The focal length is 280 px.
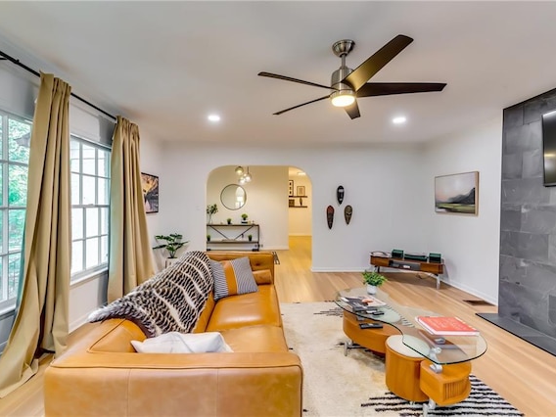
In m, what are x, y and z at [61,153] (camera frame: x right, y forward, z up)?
(-1.97, 2.41, 0.50)

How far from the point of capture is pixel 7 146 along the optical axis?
7.05 ft

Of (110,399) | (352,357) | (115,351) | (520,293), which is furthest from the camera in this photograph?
(520,293)

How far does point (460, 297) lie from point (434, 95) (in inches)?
116

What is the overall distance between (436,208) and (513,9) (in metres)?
4.01

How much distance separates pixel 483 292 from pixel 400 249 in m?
1.66

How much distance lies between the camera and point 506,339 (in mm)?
2949

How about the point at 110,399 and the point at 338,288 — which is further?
the point at 338,288

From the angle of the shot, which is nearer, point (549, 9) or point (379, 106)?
point (549, 9)

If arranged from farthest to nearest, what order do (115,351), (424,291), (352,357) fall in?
(424,291), (352,357), (115,351)

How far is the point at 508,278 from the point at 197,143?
5.20m

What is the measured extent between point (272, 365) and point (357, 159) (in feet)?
16.9

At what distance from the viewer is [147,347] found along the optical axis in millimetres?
1251

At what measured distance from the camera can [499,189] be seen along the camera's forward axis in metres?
3.88

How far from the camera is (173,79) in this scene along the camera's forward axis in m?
2.62

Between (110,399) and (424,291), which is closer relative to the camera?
(110,399)

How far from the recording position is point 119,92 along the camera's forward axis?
2914 millimetres

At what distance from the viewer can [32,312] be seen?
2.09 meters

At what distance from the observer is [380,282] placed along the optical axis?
2.85 metres

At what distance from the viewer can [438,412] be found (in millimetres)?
1886

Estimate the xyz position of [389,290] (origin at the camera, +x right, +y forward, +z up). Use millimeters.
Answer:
(1776, 4518, -1313)

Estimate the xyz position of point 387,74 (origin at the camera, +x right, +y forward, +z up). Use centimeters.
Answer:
(100, 260, 124)

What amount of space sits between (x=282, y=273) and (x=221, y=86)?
374 centimetres
